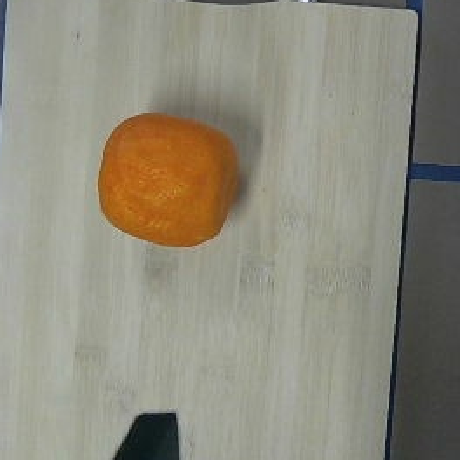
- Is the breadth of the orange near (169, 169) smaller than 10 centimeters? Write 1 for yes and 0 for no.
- 1
